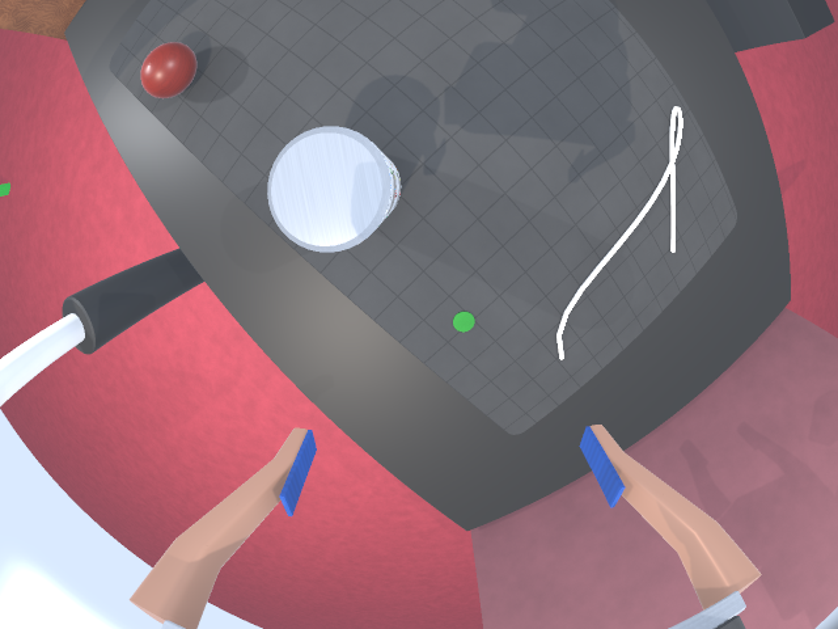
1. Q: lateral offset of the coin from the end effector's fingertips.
right by 27 millimetres
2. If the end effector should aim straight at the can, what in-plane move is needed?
left by 56 millimetres, then up by 85 millimetres
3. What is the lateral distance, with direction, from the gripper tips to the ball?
left by 228 millimetres
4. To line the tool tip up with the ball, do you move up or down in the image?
up
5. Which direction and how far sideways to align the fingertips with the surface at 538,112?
right by 88 millimetres
